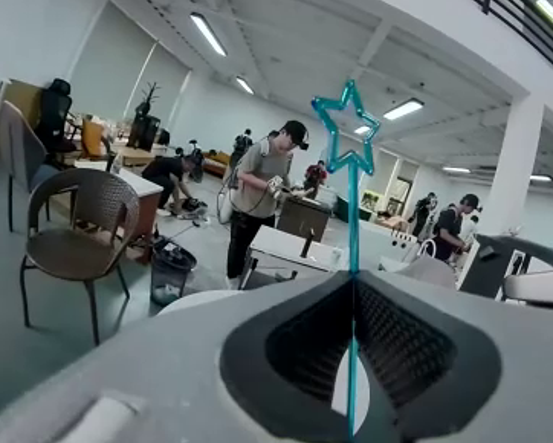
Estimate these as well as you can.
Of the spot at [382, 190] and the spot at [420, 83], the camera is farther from the spot at [382, 190].
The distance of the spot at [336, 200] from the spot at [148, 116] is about 5.17 m.
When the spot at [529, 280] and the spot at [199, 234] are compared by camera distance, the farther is the spot at [199, 234].
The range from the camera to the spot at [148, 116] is 4.46 m.
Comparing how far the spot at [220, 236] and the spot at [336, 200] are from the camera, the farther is the spot at [336, 200].
